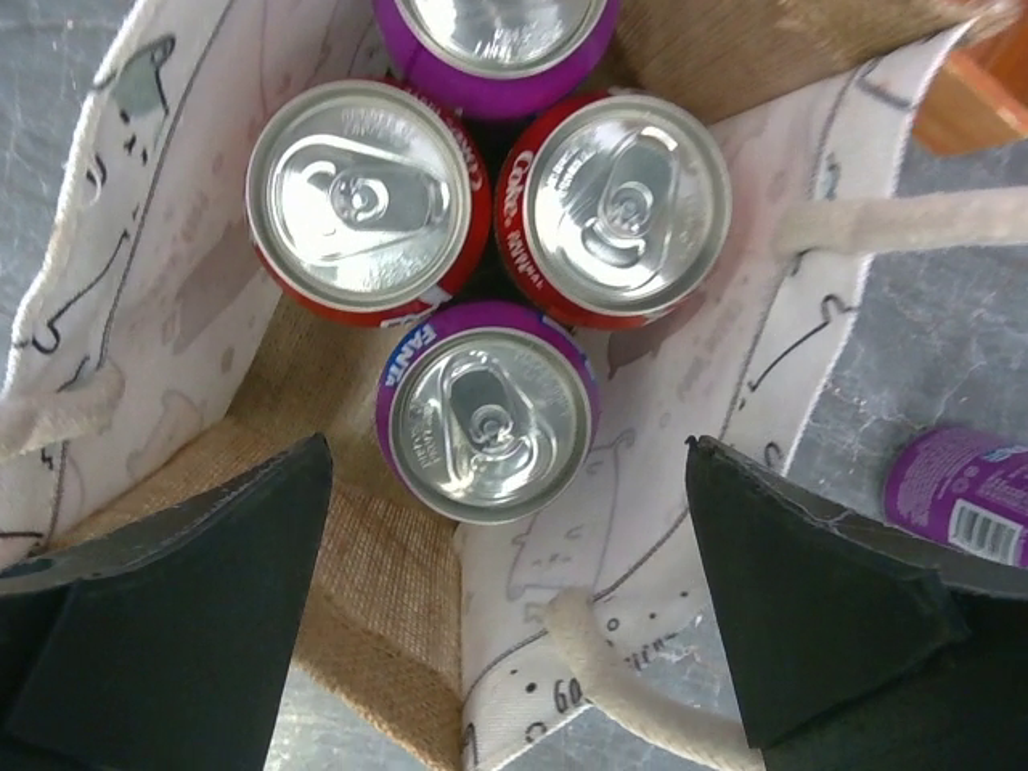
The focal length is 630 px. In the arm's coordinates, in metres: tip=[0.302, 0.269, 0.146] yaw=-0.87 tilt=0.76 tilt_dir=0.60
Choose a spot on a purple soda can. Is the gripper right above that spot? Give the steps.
Purple soda can: at (487, 410)
Spot straight below the gripper: (500, 441)
Offset right in the picture ≈ -0.004 m
Offset up in the picture ≈ 0.008 m
Picture right, in the arm's axes = (cos(yaw), sin(yaw)) = (cos(-0.87), sin(-0.87)) = (0.645, -0.764)
Picture up, in the arm's axes = (-sin(yaw), cos(yaw)) = (0.764, 0.645)
Move = offset right × picture right + offset up × picture up = -0.004 × (0.645, -0.764) + 0.008 × (0.764, 0.645) = (0.004, 0.008) m
Target = tip + move = (0.302, 0.269) + (0.004, 0.008) = (0.306, 0.277) m
Distance to move = √(0.004² + 0.008²) = 0.009 m
Lined up (within 0.02 m)? 0.009 < 0.02, so yes
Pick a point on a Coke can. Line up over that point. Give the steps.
Coke can: at (370, 196)
Spot straight below the gripper: (500, 441)
Offset right in the picture ≈ -0.032 m
Offset up in the picture ≈ 0.062 m
Picture right, in the arm's axes = (cos(yaw), sin(yaw)) = (cos(-0.87), sin(-0.87)) = (0.645, -0.764)
Picture up, in the arm's axes = (-sin(yaw), cos(yaw)) = (0.764, 0.645)
Move = offset right × picture right + offset up × picture up = -0.032 × (0.645, -0.764) + 0.062 × (0.764, 0.645) = (0.027, 0.064) m
Target = tip + move = (0.302, 0.269) + (0.027, 0.064) = (0.329, 0.333) m
Distance to move = √(0.027² + 0.064²) = 0.069 m
Lined up already (within 0.02 m)? 0.069 ≥ 0.02, so no
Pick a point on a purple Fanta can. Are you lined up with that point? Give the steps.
Purple Fanta can: at (958, 482)
Spot straight below the gripper: (500, 441)
Offset right in the picture ≈ 0.200 m
Offset up in the picture ≈ -0.038 m
Picture right, in the arm's axes = (cos(yaw), sin(yaw)) = (cos(-0.87), sin(-0.87)) = (0.645, -0.764)
Picture up, in the arm's axes = (-sin(yaw), cos(yaw)) = (0.764, 0.645)
Move = offset right × picture right + offset up × picture up = 0.200 × (0.645, -0.764) + (-0.038) × (0.764, 0.645) = (0.100, -0.177) m
Target = tip + move = (0.302, 0.269) + (0.100, -0.177) = (0.402, 0.092) m
Distance to move = √(0.100² + (-0.177)²) = 0.203 m
Lined up (within 0.02 m)? 0.203 ≥ 0.02, so no
